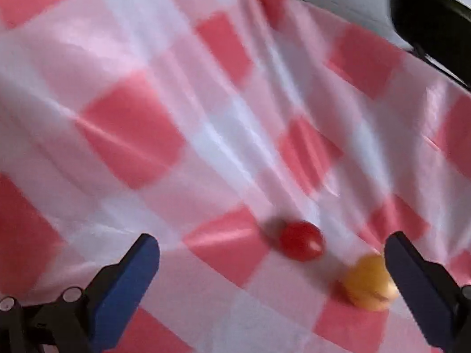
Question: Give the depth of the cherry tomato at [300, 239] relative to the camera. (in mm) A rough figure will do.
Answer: 200 millimetres

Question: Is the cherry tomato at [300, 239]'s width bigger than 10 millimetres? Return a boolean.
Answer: true

